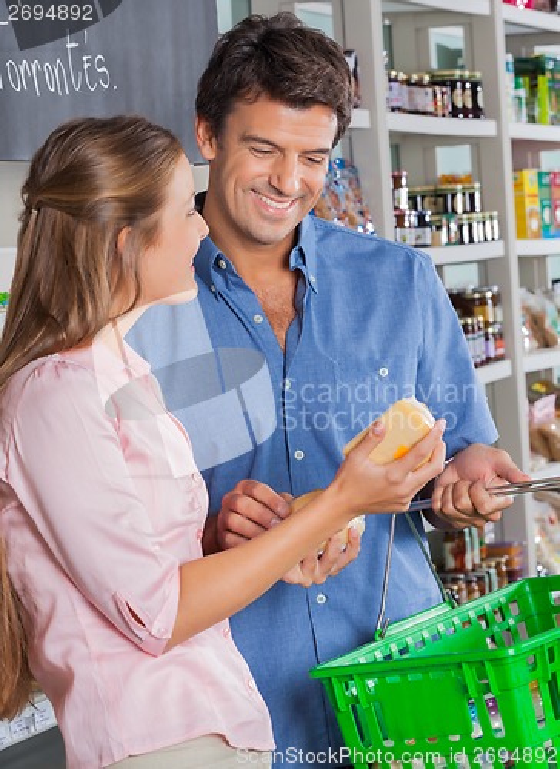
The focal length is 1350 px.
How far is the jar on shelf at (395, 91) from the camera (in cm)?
378.3
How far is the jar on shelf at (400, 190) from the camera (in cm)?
379.1
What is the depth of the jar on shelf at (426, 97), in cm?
396.5
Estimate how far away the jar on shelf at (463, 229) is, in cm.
409.4
